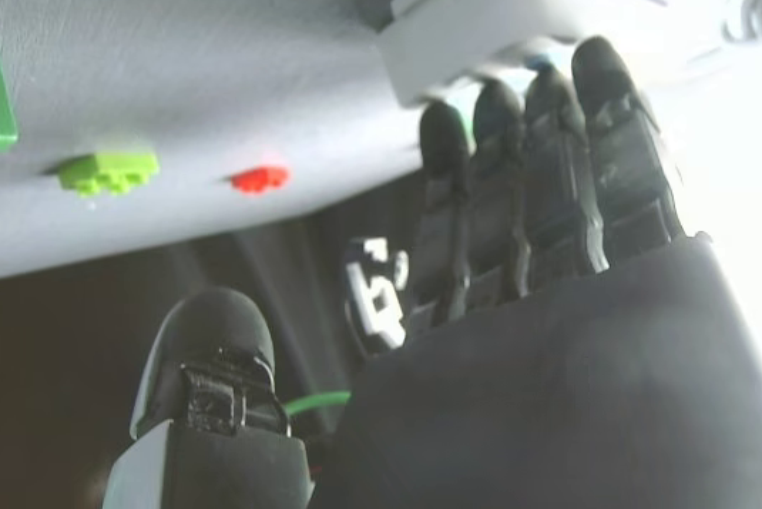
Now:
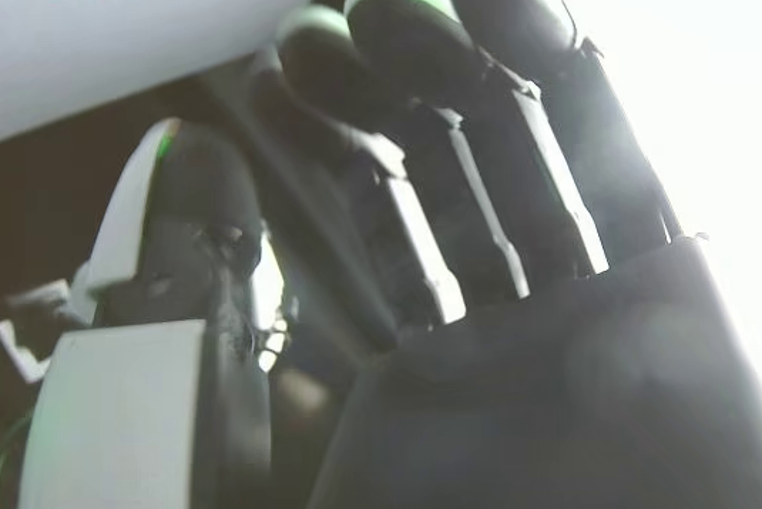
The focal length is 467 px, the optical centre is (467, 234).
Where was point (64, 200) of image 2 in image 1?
[74, 335]
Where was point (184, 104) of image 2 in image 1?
[214, 255]
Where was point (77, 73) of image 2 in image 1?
[157, 229]
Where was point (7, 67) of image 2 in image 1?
[116, 225]
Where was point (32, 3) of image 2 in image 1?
[189, 193]
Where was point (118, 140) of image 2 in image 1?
[145, 282]
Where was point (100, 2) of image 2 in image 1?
[232, 193]
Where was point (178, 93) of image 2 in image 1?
[212, 244]
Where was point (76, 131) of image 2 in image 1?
[109, 268]
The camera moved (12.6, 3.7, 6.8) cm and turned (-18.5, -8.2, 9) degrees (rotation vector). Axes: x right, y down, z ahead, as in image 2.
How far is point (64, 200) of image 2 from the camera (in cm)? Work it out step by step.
In image 1: (74, 335)
Lens distortion: small
Corrected for the turn = (74, 335) rotated by (18.5, 8.2, -9) degrees = (193, 228)
Disparity in x = 193 − 64 = 129 px
Pixels from centre = 193 − 467 = -274 px
Depth = (focal length × move right − pixels from centre × move ahead) ÷ disparity = (467 × 12.6 − (-274) × 6.8) ÷ 129 = (5884.2 − (-1863.2)) ÷ 129 = 7747.4 ÷ 129 = 60.1 cm
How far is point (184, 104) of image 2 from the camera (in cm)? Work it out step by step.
In image 1: (214, 255)
Lens distortion: small
Corrected for the turn = (214, 255) rotated by (18.5, 8.2, -9) degrees = (284, 138)
Disparity in x = 284 − 184 = 100 px
Pixels from centre = 284 − 467 = -183 px
Depth = (focal length × move right − pixels from centre × move ahead) ÷ disparity = (467 × 12.6 − (-183) × 6.8) ÷ 100 = (5884.2 − (-1244.4)) ÷ 100 = 7128.6 ÷ 100 = 71.3 cm
